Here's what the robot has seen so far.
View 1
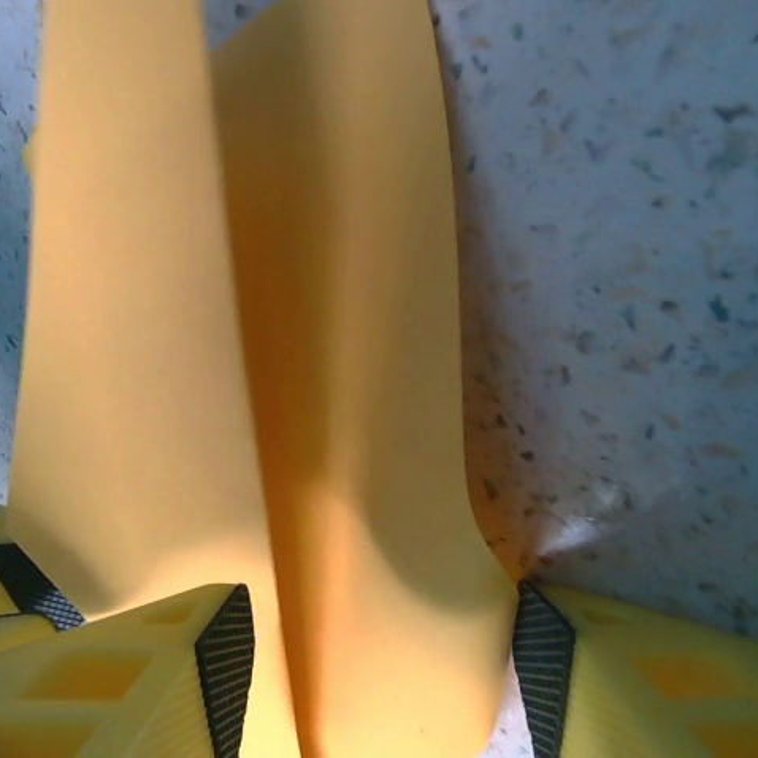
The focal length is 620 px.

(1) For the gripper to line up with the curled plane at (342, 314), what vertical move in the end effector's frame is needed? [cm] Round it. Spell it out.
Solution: four centimetres up
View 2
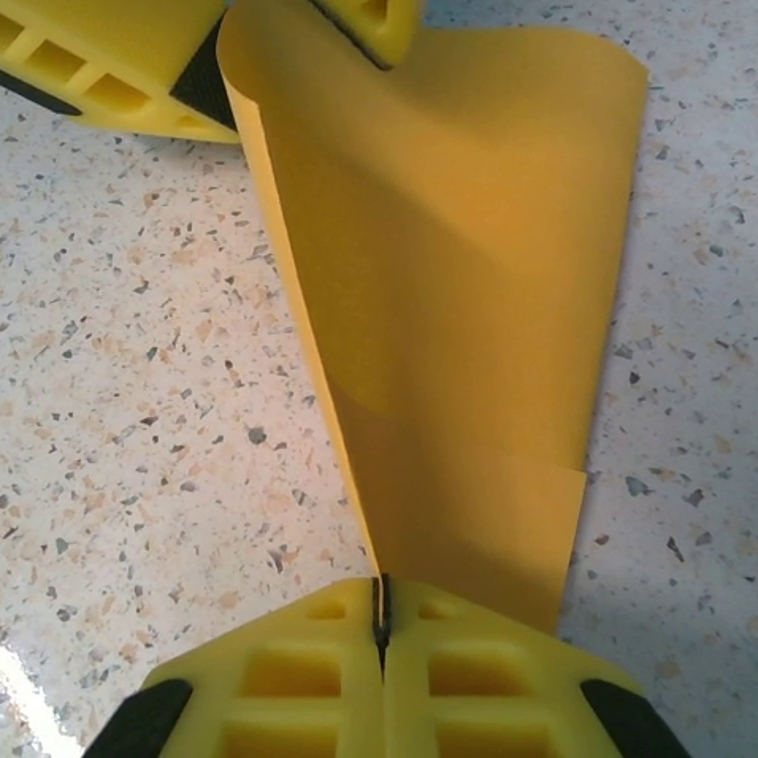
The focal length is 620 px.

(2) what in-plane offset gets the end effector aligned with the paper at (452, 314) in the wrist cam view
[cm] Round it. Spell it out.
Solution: one centimetre right, three centimetres up
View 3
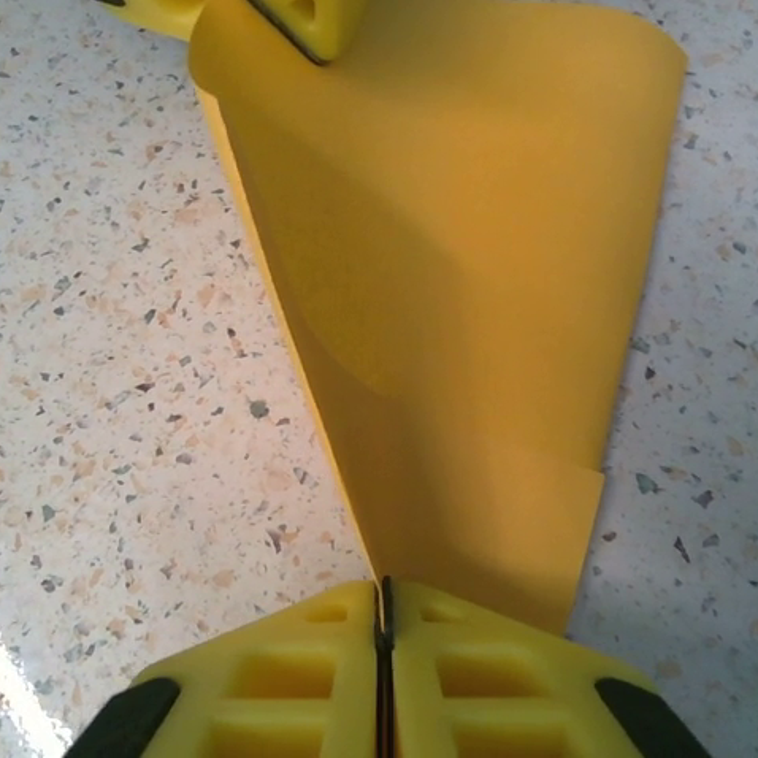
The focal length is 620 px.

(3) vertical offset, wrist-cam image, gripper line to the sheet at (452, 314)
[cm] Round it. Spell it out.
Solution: three centimetres up
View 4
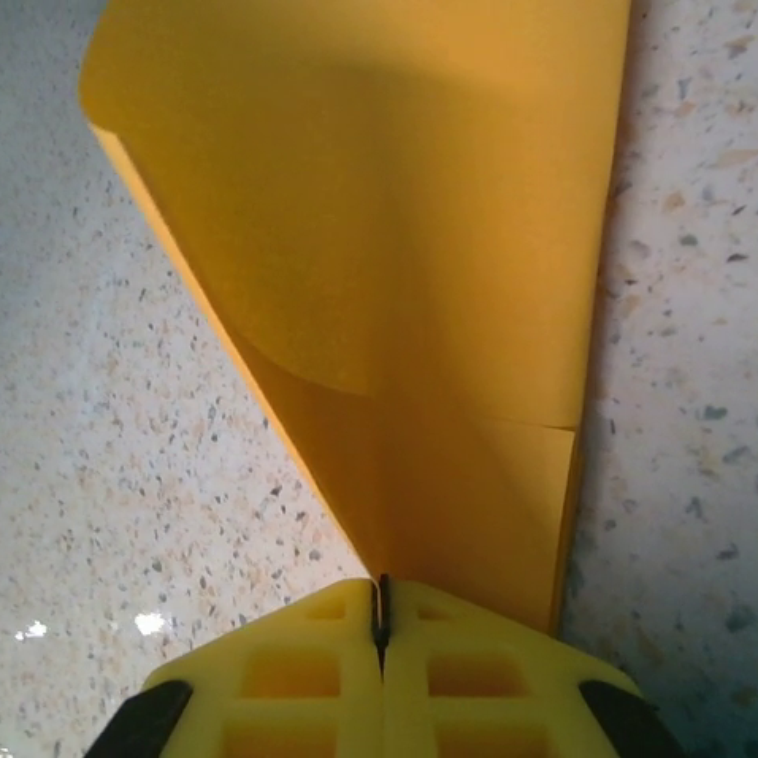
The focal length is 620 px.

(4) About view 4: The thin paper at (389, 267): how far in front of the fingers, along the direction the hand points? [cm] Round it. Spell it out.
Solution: three centimetres
